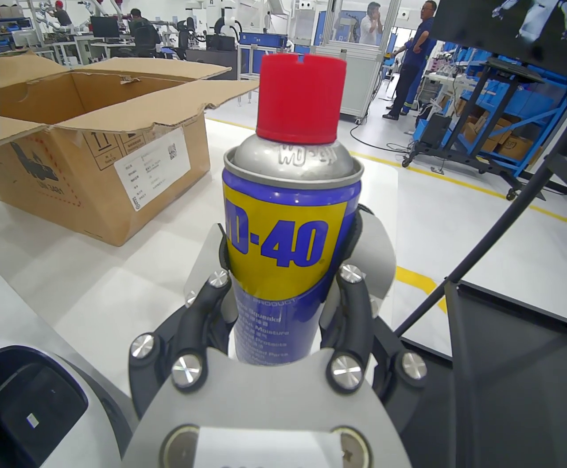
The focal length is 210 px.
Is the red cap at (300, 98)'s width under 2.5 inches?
yes
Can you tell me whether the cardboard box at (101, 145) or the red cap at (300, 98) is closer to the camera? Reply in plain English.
Weighing the cardboard box at (101, 145) against the red cap at (300, 98) for camera distance, the nearer is the red cap.
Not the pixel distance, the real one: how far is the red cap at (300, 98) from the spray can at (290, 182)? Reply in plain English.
Straight-line distance, the red cap at (300, 98) to the spray can at (290, 182): 1.2 inches.
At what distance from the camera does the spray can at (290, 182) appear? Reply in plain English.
As far as I can tell, the spray can at (290, 182) is 2.9 inches from the camera.
